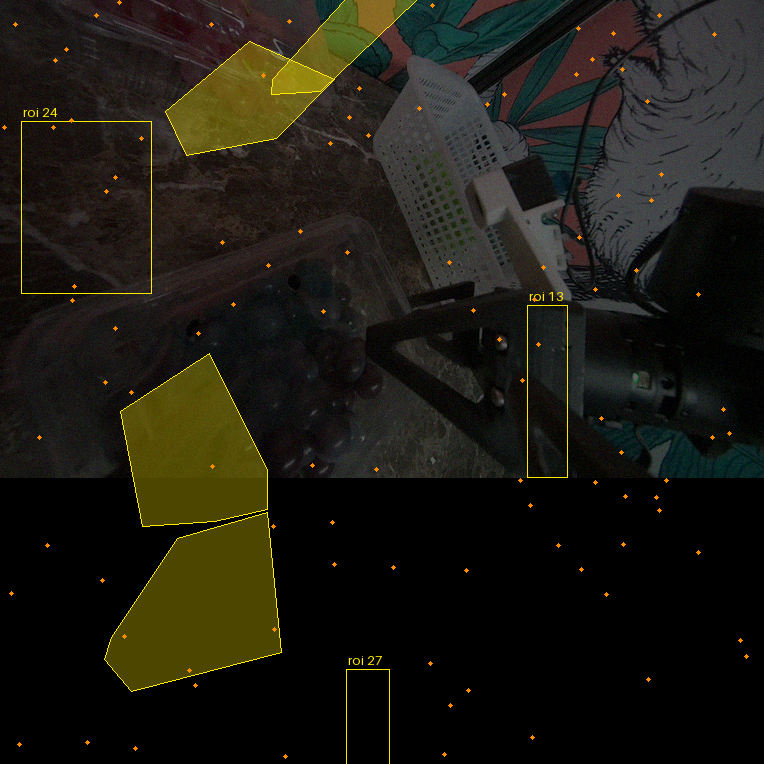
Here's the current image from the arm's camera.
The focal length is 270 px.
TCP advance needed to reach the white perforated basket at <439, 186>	232mm
